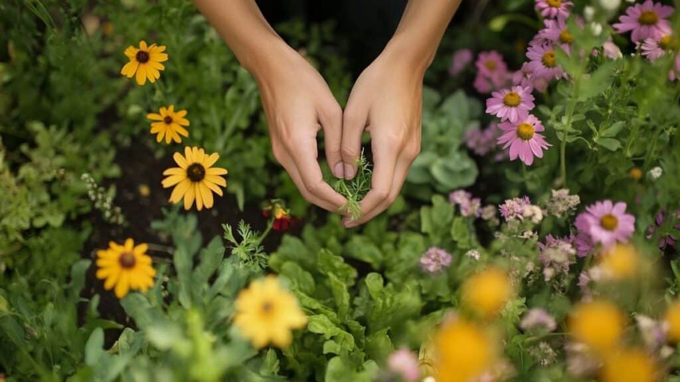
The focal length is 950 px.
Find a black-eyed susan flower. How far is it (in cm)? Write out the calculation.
Position in the image: (267, 313)
Edge pixels: (247, 288), (291, 341)
Apparent size = sqrt((291 - 247)**2 + (341 - 288)**2) = 69 px
Physical size ~ 6.0 cm
Distance from the camera = focal length * physical size / apparent size = 950 * 6.0 / 69 = 82.6 cm
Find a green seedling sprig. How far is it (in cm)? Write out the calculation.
Position in the image: (355, 188)
Edge pixels: (347, 214), (363, 150)
Apparent size = sqrt((363 - 347)**2 + (214 - 150)**2) = 66 px
Physical size ~ 7.7 cm
Distance from the camera = focal length * physical size / apparent size = 950 * 7.7 / 66 = 110.8 cm
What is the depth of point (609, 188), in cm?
122.4
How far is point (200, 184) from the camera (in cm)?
102.8
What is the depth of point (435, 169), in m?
1.40
